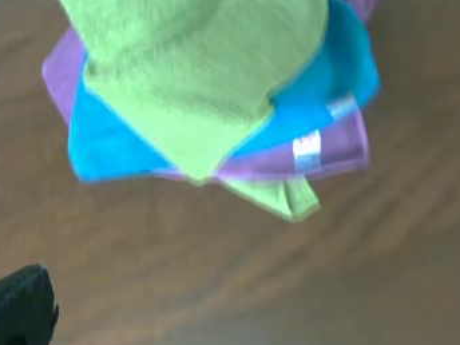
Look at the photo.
1. For the next grasp on the purple cloth located at <345, 155>, shift left or shift right? Tell me briefly.
Going by the photo, right.
2. Depth of the purple cloth located at <345, 155> from the viewer, in cm? Tell me briefly.
About 32.7 centimetres from the camera.
